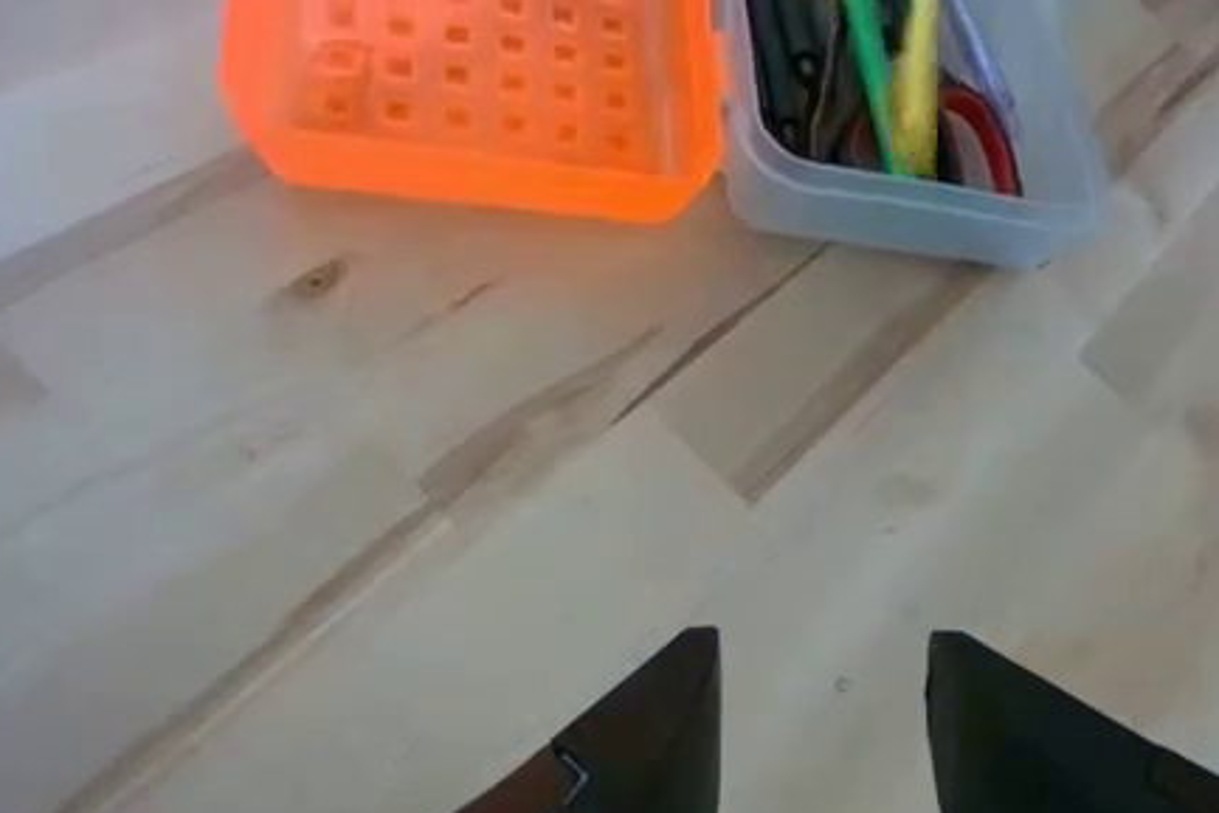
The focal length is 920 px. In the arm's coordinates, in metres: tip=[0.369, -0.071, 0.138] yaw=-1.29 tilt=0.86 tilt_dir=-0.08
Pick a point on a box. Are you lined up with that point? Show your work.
Box: at (882, 209)
Spot straight below the gripper: (585, 801)
Offset right in the picture ≈ 0.073 m
Offset up in the picture ≈ 0.176 m
Picture right, in the arm's axes = (cos(yaw), sin(yaw)) = (cos(-1.29), sin(-1.29)) = (0.277, -0.961)
Picture up, in the arm's axes = (-sin(yaw), cos(yaw)) = (0.961, 0.277)
Move = offset right × picture right + offset up × picture up = 0.073 × (0.277, -0.961) + 0.176 × (0.961, 0.277) = (0.189, -0.021) m
Goal = tip + move = (0.369, -0.071) + (0.189, -0.021) = (0.558, -0.092) m
Distance to move = √(0.189² + (-0.021)²) = 0.190 m
Lined up (within 0.02 m)? 0.190 ≥ 0.02, so no
